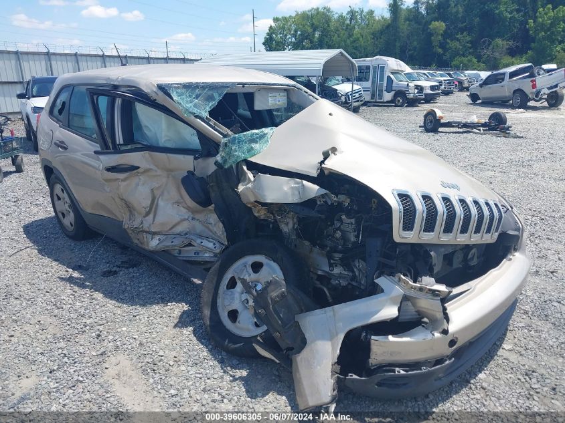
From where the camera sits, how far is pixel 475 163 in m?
10.1

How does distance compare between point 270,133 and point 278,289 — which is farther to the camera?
point 270,133

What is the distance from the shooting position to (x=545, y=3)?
56493mm

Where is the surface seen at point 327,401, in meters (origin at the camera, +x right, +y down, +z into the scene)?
(0.26, 1.09, 2.60)

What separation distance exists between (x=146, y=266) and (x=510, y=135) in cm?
1282

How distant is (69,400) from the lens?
294cm

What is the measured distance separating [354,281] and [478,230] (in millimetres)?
960

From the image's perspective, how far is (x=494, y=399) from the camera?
2.95 metres

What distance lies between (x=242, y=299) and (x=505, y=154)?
1005 centimetres

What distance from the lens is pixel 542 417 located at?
9.14ft

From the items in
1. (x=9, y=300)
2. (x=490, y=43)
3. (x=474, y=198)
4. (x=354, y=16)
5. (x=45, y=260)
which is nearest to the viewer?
(x=474, y=198)

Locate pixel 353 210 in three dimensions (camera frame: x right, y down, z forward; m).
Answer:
(0.51, 0.00, 3.27)

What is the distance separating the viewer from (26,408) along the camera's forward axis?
9.42ft

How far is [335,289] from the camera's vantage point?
3.39 meters

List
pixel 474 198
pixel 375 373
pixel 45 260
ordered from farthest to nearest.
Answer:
pixel 45 260 → pixel 474 198 → pixel 375 373

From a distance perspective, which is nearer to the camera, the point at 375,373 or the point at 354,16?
the point at 375,373

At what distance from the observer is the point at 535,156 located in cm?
1106

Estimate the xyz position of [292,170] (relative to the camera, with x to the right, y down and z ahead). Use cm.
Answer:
(8, -30, 332)

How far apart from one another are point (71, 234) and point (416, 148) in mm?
4050

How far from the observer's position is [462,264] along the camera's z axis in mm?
3466

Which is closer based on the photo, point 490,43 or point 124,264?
point 124,264

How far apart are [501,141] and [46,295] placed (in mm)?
12787

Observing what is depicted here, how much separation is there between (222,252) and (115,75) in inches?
84.3
